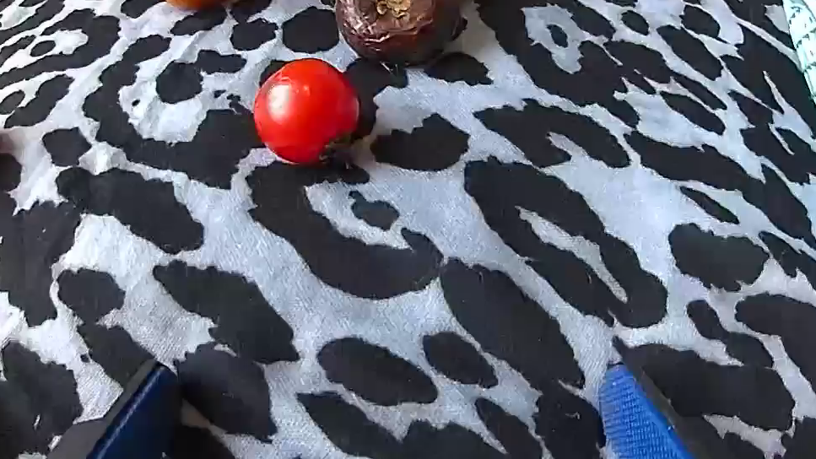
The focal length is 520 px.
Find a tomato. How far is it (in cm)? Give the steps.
Pixel: (306, 110)
Opposite edges: (262, 141), (350, 80)
Size in the image = √((350 − 262)² + (141 − 80)²) = 107 px
True size ≈ 2.9 cm
Distance from the camera = focal length × true size ÷ size in the image = 520 × 2.9 ÷ 107 = 14.1 cm
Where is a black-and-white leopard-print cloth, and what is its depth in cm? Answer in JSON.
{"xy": [391, 261], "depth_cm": 12.6}
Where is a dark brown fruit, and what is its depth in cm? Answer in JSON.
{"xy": [397, 8], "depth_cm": 15.5}
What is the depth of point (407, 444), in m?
0.10
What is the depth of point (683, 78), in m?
0.16
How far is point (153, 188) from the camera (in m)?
0.14
